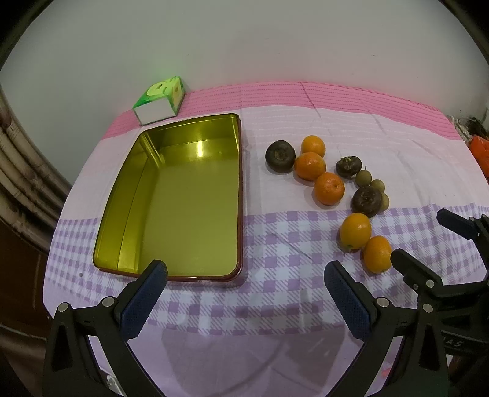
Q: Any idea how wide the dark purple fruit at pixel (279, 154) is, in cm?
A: Measured across, the dark purple fruit at pixel (279, 154) comes to 4 cm.
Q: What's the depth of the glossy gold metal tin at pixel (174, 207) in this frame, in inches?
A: Looking through the camera, the glossy gold metal tin at pixel (174, 207) is about 9 in away.
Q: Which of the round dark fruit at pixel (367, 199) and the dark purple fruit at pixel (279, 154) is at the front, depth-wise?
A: Weighing the round dark fruit at pixel (367, 199) against the dark purple fruit at pixel (279, 154) for camera distance, the nearer is the round dark fruit.
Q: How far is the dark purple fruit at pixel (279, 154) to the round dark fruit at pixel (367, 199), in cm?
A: A string stretched from the dark purple fruit at pixel (279, 154) to the round dark fruit at pixel (367, 199) would measure 13 cm.
